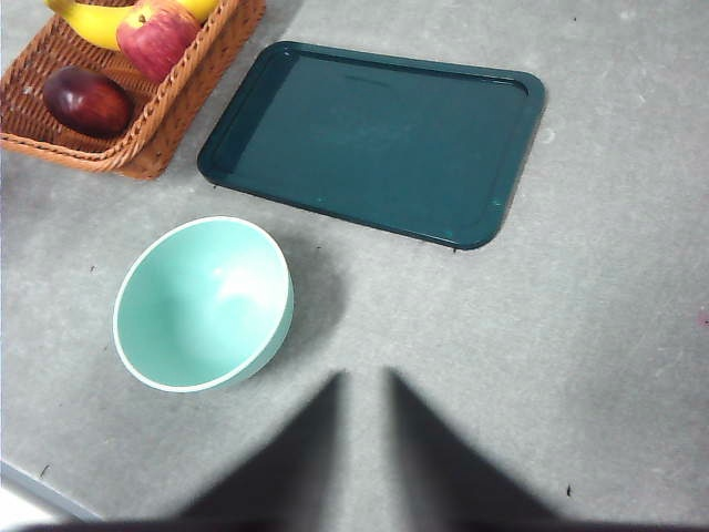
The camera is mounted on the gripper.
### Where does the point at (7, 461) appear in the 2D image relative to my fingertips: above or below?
below

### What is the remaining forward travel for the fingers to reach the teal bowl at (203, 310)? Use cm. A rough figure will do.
24 centimeters

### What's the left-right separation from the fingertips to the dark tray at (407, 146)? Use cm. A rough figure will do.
right by 4 centimeters

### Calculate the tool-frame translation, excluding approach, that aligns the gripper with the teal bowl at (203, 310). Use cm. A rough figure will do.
left by 12 centimeters, then down by 10 centimeters

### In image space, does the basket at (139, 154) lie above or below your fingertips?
above

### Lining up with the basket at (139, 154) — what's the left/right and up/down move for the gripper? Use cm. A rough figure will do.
left by 18 centimeters, then up by 1 centimeter

